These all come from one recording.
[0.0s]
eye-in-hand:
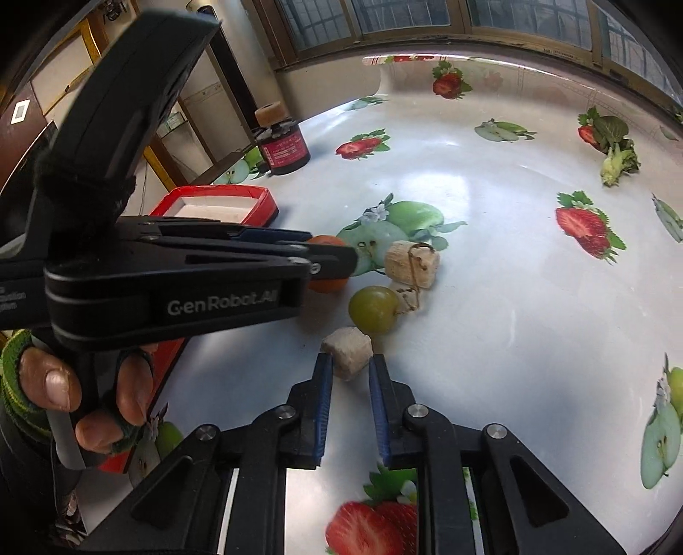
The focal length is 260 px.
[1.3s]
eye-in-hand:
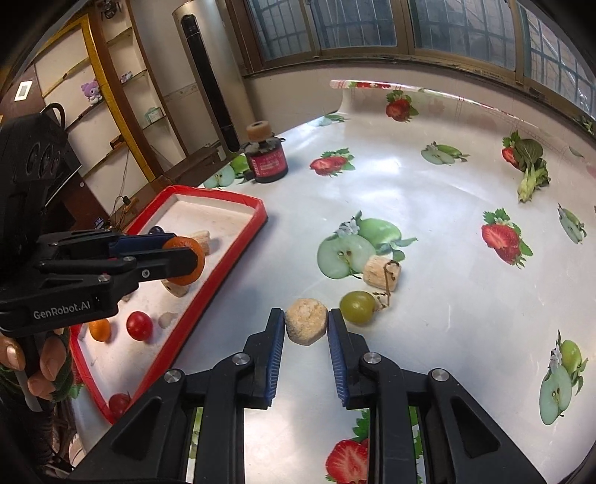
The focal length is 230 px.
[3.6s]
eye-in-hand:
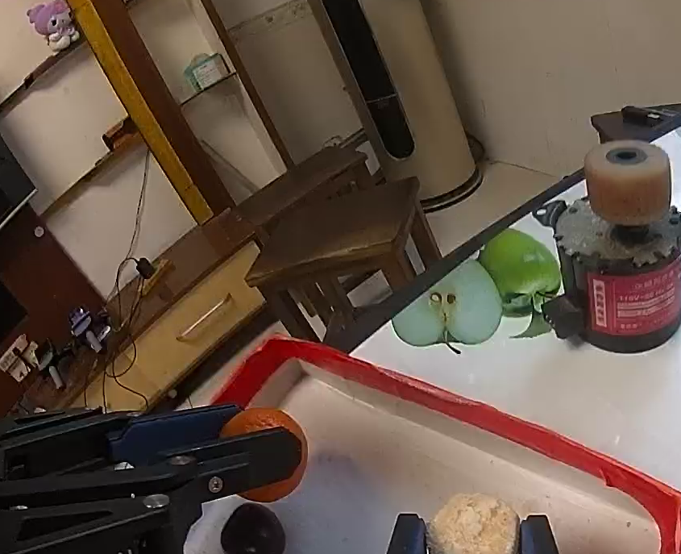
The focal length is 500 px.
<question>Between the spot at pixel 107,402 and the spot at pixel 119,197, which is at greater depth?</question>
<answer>The spot at pixel 119,197 is the more distant one.</answer>
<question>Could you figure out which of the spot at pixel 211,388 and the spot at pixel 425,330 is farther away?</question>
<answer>The spot at pixel 211,388 sits farther back.</answer>
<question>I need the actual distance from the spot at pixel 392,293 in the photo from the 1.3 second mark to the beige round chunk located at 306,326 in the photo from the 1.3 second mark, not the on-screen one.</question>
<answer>My estimate is 10 centimeters.</answer>
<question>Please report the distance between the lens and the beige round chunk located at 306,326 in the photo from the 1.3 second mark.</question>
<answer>11 centimeters from the camera.</answer>
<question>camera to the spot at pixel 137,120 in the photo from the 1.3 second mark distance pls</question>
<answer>I'd estimate 128 centimeters.</answer>
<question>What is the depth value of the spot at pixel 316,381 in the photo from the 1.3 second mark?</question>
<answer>I'd say 15 centimeters.</answer>
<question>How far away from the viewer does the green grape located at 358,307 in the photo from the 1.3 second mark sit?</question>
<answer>The depth is 16 centimeters.</answer>
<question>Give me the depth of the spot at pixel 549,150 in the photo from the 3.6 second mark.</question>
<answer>Its depth is about 174 centimeters.</answer>
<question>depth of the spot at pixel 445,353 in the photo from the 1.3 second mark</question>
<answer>The depth is 14 centimeters.</answer>
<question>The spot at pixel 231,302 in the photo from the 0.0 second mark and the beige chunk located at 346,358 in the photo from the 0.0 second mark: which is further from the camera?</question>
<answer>The beige chunk located at 346,358 in the photo from the 0.0 second mark.</answer>
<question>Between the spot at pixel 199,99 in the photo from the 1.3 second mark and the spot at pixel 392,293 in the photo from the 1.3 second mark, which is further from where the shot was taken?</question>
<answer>The farther one is the spot at pixel 199,99 in the photo from the 1.3 second mark.</answer>
